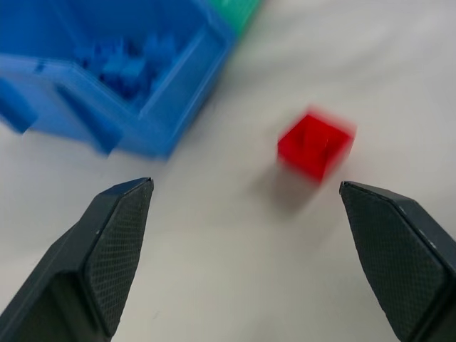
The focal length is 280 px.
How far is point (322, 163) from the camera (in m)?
0.157
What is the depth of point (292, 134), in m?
0.169
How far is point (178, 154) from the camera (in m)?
0.213
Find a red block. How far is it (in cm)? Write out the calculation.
Location: (316, 145)
Edge pixels: (293, 171), (335, 120)
Size in pixels = sqrt((335 - 293)**2 + (171 - 120)**2) = 66 px
True size ~ 4.0 cm
Depth = focal length * true size / size in pixels = 280 * 4.0 / 66 = 17.0 cm
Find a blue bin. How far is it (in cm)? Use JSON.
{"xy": [107, 78], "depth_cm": 23.2}
